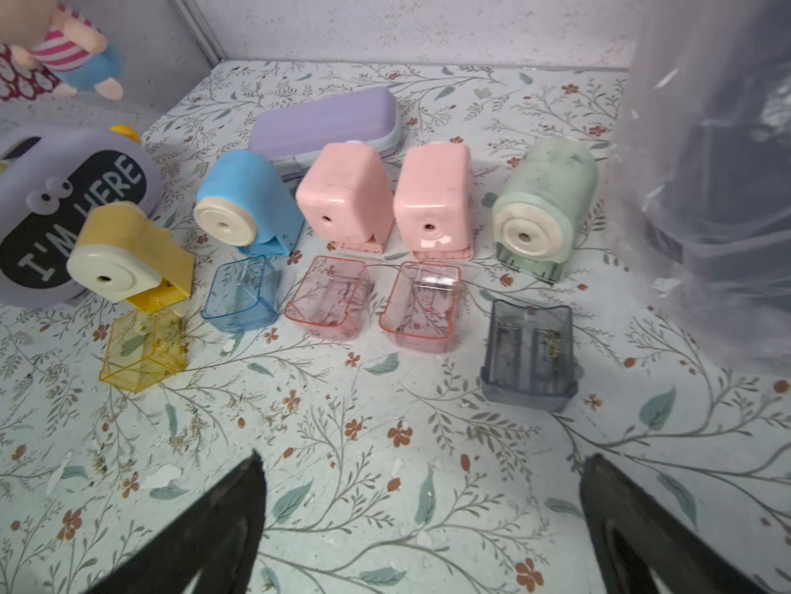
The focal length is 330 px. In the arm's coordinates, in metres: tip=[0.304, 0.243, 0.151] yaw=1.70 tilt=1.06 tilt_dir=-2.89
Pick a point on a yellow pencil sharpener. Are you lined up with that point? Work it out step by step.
Yellow pencil sharpener: at (128, 261)
Spot straight below the gripper: (474, 507)
Error right in the image: about -0.268 m
Error up in the image: about 0.158 m
Image right, in the arm's axes = (cos(yaw), sin(yaw)) = (cos(1.70), sin(1.70)) = (-0.129, 0.992)
Image up, in the arm's axes = (-sin(yaw), cos(yaw)) = (-0.992, -0.129)
Move = error right * image right + error up * image up = -0.268 * (-0.129, 0.992) + 0.158 * (-0.992, -0.129) = (-0.122, -0.286) m
Goal = tip + move = (0.304, 0.243) + (-0.122, -0.286) = (0.182, -0.043) m
Distance to move = sqrt((-0.122)^2 + (-0.286)^2) = 0.311 m
Lined up (within 0.02 m)? 0.311 >= 0.02, so no
